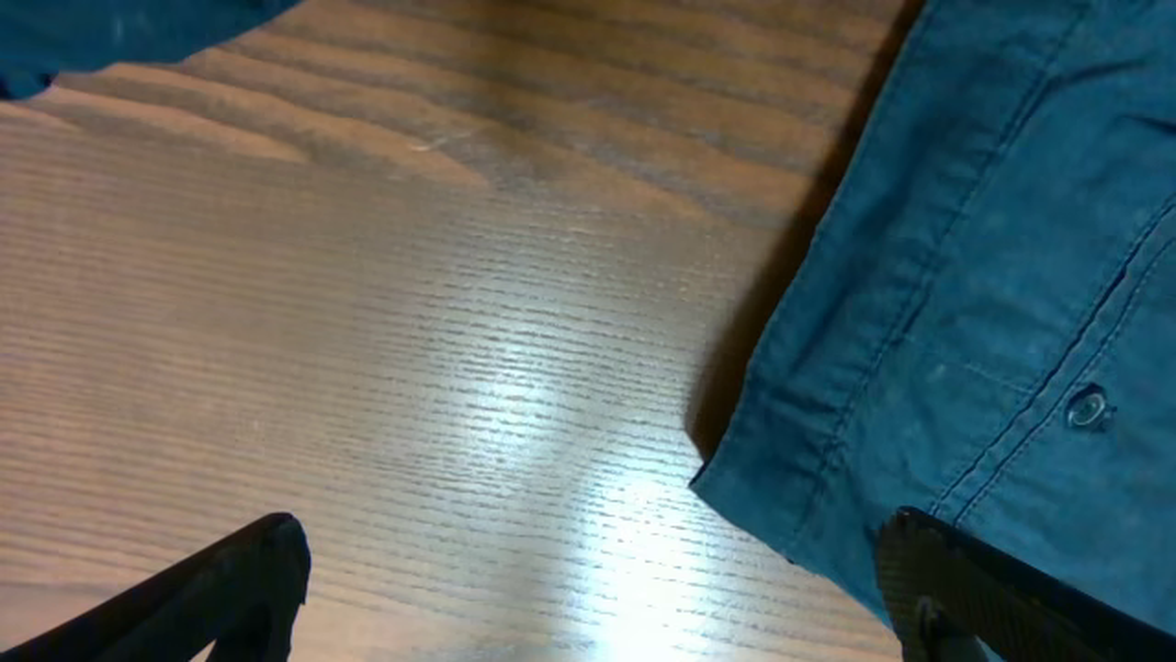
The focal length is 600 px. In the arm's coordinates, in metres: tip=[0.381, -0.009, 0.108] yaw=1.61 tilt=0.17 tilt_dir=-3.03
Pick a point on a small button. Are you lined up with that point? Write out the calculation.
Small button: at (1088, 410)
Spot straight below the gripper: (595, 332)
Offset right in the image ≈ 0.170 m
Offset up in the image ≈ -0.022 m
Image right, in the arm's axes = (cos(yaw), sin(yaw)) = (cos(1.61), sin(1.61)) = (-0.039, 0.999)
Image up, in the arm's axes = (-sin(yaw), cos(yaw)) = (-0.999, -0.039)
Move = offset right · image right + offset up · image up = 0.170 · (-0.039, 0.999) + (-0.022) · (-0.999, -0.039) = (0.015, 0.171) m
Target = tip + move = (0.381, -0.009) + (0.015, 0.171) = (0.396, 0.162) m
Length of the move = √(0.015² + 0.171²) = 0.172 m
Lined up (within 0.02 m)? 0.172 ≥ 0.02, so no
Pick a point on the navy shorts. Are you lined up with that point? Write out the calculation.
Navy shorts: at (961, 383)
Spot straight below the gripper: (595, 332)
Offset right in the image ≈ 0.124 m
Offset up in the image ≈ -0.012 m
Image right, in the arm's axes = (cos(yaw), sin(yaw)) = (cos(1.61), sin(1.61)) = (-0.039, 0.999)
Image up, in the arm's axes = (-sin(yaw), cos(yaw)) = (-0.999, -0.039)
Move = offset right · image right + offset up · image up = 0.124 · (-0.039, 0.999) + (-0.012) · (-0.999, -0.039) = (0.007, 0.124) m
Target = tip + move = (0.381, -0.009) + (0.007, 0.124) = (0.388, 0.115) m
Length of the move = √(0.007² + 0.124²) = 0.124 m
Lined up (within 0.02 m)? 0.124 ≥ 0.02, so no
